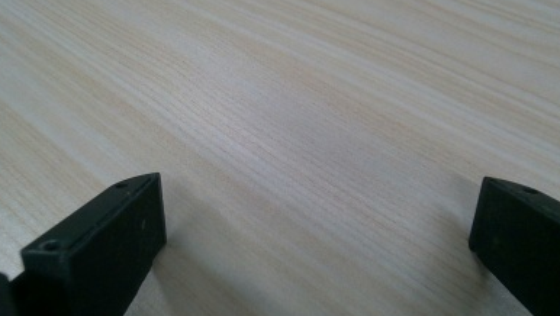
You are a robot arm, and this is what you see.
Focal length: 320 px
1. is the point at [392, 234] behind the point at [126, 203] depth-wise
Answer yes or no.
Yes
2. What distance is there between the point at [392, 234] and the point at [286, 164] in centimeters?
4.1cm
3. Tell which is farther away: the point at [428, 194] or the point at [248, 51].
The point at [248, 51]
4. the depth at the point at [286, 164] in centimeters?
10.9cm
